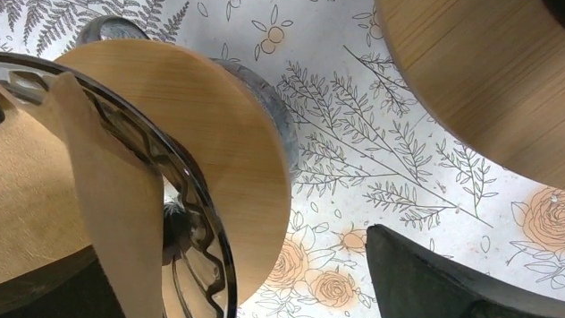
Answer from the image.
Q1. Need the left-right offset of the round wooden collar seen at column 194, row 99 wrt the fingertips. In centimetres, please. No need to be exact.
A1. 2 left

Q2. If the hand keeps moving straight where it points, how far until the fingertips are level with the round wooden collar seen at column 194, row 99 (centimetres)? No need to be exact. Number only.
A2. 3

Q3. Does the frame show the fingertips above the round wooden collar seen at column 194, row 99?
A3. no

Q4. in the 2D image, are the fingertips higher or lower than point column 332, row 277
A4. higher

